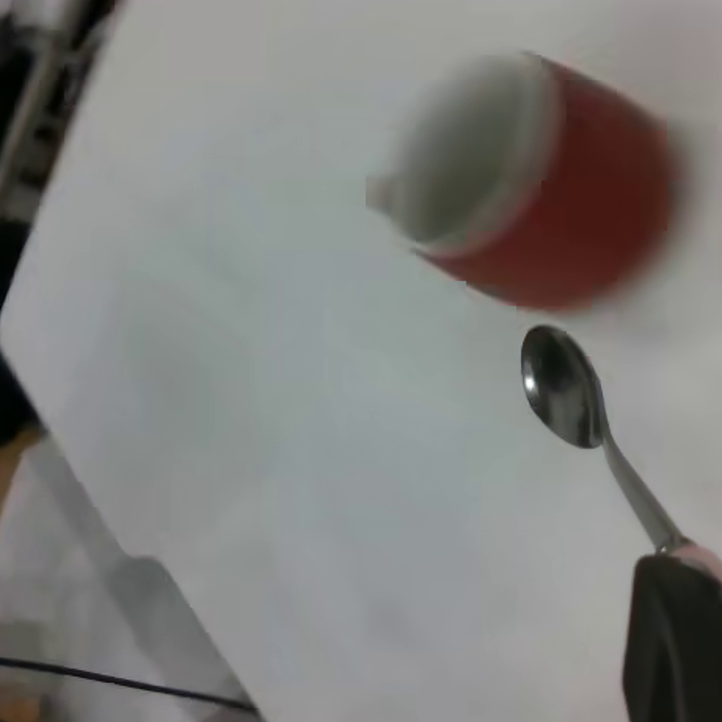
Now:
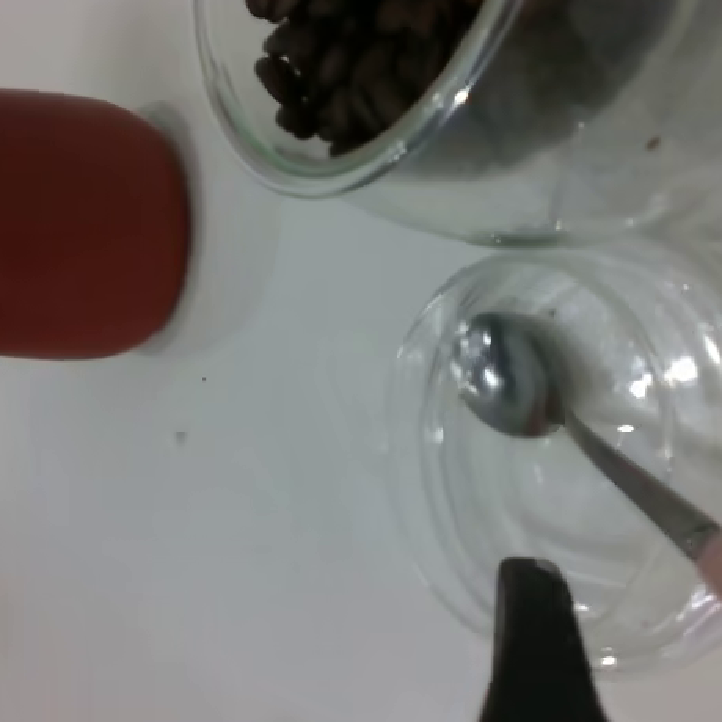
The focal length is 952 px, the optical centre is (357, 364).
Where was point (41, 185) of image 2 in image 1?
[608, 173]
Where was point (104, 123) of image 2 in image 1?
[646, 124]
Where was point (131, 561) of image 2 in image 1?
[469, 474]
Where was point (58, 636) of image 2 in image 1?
[339, 499]
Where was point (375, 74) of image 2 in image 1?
out of view
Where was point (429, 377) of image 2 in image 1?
out of view
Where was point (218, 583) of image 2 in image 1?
[590, 534]
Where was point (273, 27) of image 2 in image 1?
out of view
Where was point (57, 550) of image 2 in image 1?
[362, 428]
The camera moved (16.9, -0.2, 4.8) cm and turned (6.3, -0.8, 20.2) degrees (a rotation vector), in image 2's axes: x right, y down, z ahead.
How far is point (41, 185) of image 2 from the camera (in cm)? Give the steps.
Same point in image 1: (608, 173)
Lens distortion: small
With the camera's turn undone = (608, 173) rotated by (-6.3, 0.8, -20.2) degrees = (555, 202)
Parallax in x = 555 - 41 = 514 px
Pixels from centre = 555 - 357 = 198 px
Depth = (focal length · move right - pixels from centre · move ahead) / parallax = (952 · 16.9 - 198 · 4.8) / 514 = (16088.8 - 950.4) / 514 = 15138.4 / 514 = 29.5 cm
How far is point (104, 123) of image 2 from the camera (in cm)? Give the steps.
Same point in image 1: (646, 124)
Lens distortion: small
With the camera's turn undone = (646, 124) rotated by (-6.3, 0.8, -20.2) degrees = (572, 145)
Parallax in x = 572 - 104 = 468 px
Pixels from centre = 572 - 357 = 215 px
Depth = (focal length · move right - pixels from centre · move ahead) / parallax = (952 · 16.9 - 215 · 4.8) / 468 = (16088.8 - 1032) / 468 = 15056.8 / 468 = 32.2 cm
